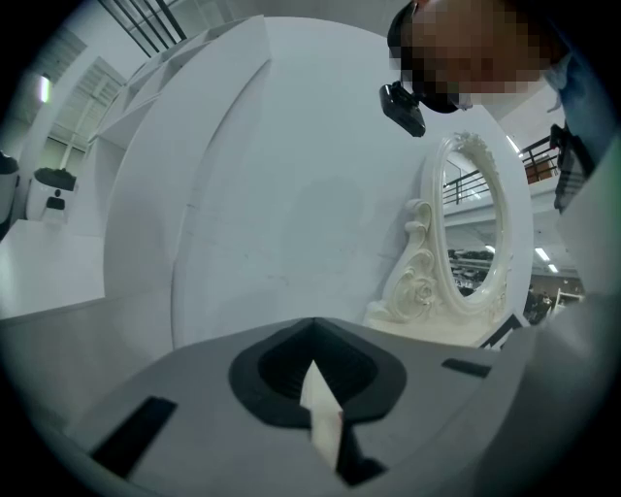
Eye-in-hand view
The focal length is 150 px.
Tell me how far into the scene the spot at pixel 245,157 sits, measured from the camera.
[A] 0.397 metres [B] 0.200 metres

A

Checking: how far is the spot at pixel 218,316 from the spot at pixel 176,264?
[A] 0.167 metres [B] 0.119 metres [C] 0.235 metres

C

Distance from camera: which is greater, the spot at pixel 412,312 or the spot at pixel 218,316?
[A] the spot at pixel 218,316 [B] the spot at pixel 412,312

A

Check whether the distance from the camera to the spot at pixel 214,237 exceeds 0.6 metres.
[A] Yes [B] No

B

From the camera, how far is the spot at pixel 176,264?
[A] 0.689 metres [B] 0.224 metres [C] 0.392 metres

C

